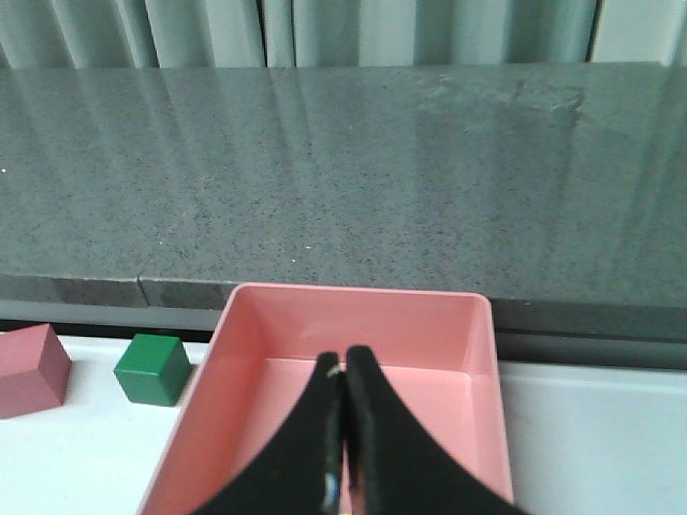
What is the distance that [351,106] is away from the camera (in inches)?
33.84

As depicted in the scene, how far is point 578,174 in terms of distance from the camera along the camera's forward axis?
0.652 metres

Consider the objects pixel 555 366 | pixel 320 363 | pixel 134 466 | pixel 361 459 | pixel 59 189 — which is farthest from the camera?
pixel 59 189

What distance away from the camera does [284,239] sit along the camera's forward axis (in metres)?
0.579

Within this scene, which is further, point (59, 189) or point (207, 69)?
point (207, 69)

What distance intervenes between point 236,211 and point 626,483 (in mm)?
470

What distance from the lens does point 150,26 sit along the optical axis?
1.033 meters

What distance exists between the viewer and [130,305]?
22.07 inches

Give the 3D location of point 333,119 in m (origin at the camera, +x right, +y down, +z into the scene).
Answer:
(-0.010, -0.196, 0.825)

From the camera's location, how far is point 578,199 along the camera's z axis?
609mm

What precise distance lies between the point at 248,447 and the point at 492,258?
0.296m

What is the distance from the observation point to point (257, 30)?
3.340 ft

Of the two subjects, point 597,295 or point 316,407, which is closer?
point 316,407

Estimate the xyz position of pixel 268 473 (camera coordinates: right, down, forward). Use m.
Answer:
(-0.009, 0.030, 0.070)

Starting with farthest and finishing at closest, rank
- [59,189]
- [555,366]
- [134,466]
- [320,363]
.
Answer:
[59,189] → [555,366] → [134,466] → [320,363]

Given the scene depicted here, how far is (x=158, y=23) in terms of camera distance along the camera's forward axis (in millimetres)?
1028

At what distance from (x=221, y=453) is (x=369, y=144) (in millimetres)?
457

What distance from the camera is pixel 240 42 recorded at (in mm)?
1024

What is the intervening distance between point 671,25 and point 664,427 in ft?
2.432

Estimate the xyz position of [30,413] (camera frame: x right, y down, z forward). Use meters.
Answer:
(-0.309, 0.169, 0.533)

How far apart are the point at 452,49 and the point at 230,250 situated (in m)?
0.695

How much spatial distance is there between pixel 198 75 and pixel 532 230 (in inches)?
28.41

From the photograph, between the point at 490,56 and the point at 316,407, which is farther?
the point at 490,56
